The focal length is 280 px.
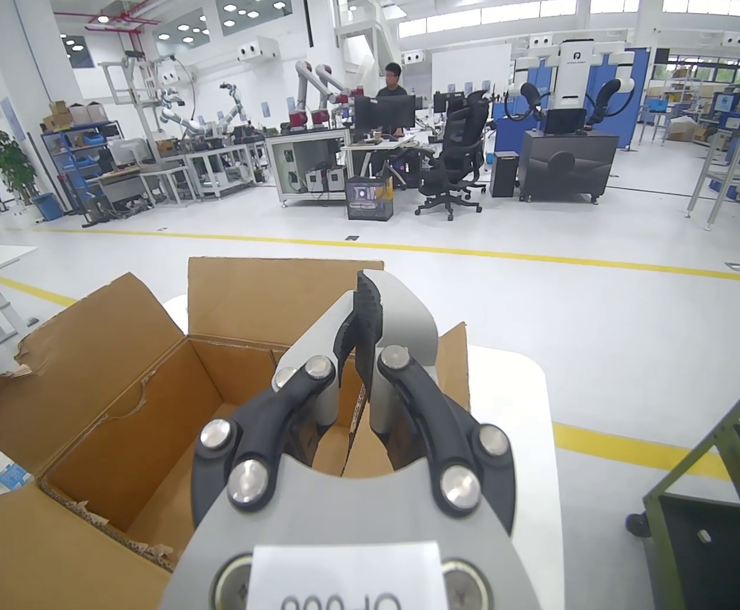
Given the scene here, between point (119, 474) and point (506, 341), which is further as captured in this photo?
point (506, 341)

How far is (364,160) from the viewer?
115.98 inches

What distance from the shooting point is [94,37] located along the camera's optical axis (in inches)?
179.85

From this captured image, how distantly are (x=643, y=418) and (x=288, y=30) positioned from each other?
315.64 inches

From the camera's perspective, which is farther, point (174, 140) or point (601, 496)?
point (174, 140)

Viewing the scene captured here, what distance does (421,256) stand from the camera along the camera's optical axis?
2.239 metres

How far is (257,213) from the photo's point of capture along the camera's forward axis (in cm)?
360.3

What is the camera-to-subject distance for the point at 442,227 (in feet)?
8.858

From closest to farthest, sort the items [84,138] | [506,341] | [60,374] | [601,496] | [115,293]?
[60,374] → [115,293] → [601,496] → [506,341] → [84,138]

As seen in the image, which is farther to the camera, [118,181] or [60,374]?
[118,181]

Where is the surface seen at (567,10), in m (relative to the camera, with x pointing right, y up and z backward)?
(3.706, 5.451, -4.531)

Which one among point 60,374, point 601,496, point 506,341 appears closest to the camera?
point 60,374

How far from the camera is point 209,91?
5.965 metres

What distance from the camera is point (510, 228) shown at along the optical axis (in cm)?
255.3

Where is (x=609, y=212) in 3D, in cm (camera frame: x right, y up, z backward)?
(239.3, 91.9, -271.4)

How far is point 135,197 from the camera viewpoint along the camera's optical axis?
4.643 metres

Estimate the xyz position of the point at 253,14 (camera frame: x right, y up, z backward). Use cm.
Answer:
(-246.5, 614.2, -525.2)

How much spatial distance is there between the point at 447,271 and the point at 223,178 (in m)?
4.417

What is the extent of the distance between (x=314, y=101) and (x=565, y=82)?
3.135 meters

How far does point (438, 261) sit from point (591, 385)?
4.131 feet

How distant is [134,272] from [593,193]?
4634 mm

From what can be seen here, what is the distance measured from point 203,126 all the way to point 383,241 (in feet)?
13.441

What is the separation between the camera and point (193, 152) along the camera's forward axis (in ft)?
14.087
